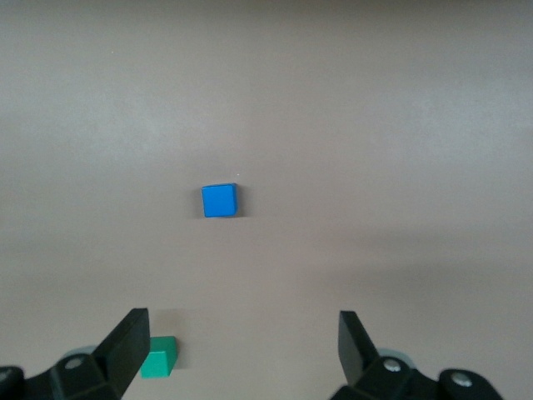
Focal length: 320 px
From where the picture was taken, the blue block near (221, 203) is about 516 millimetres away.
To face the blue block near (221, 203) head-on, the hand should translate 62 millimetres left and 15 millimetres up.
